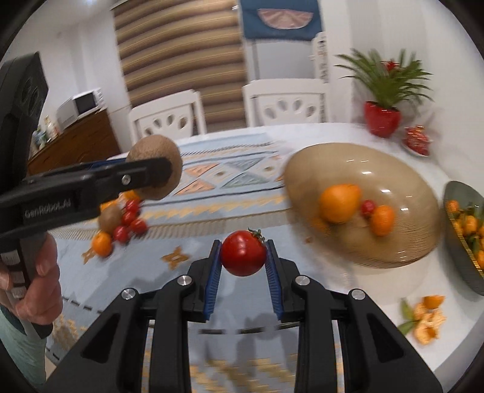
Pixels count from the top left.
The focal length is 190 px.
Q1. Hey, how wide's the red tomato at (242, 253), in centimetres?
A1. 2.8

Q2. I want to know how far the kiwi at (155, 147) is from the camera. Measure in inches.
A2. 5.0

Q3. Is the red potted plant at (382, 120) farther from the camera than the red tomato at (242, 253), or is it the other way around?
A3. red potted plant

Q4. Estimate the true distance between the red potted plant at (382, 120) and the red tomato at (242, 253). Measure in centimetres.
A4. 66.2

